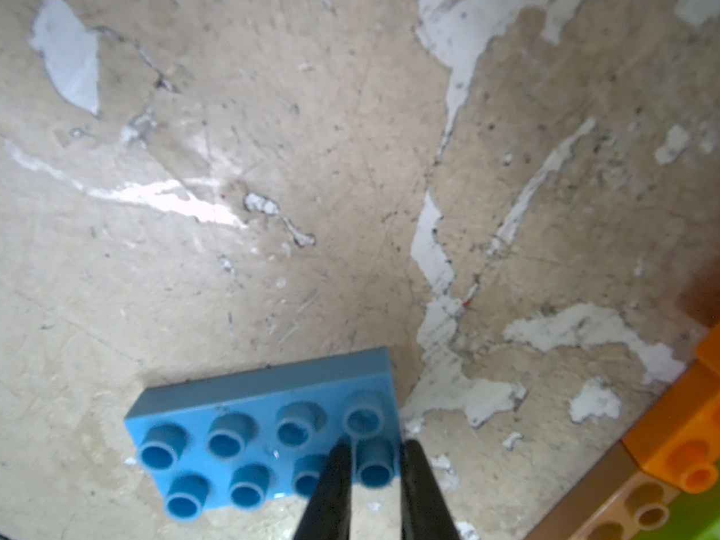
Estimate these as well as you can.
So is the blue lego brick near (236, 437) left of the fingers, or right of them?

left

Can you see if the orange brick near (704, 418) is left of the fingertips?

No.

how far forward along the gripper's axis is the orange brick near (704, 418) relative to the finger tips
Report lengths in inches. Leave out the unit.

0.2

